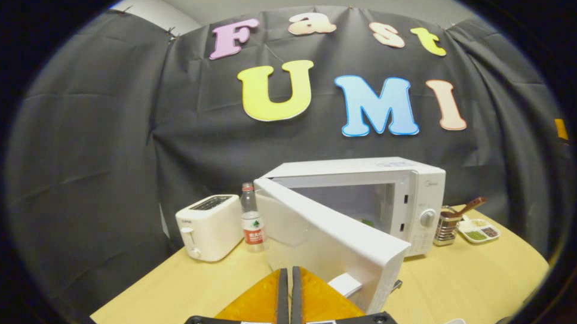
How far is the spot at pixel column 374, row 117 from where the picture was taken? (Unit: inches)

29.3 inches or so.

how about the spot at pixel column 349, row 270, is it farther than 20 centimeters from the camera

no

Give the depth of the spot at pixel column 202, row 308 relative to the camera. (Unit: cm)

I'd estimate 26.7 centimeters.

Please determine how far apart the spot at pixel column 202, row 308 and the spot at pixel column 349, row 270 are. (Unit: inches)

Best guess: 15.2 inches.

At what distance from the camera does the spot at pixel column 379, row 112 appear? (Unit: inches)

The camera is 29.1 inches from the spot at pixel column 379, row 112.

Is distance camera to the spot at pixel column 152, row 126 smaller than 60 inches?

yes

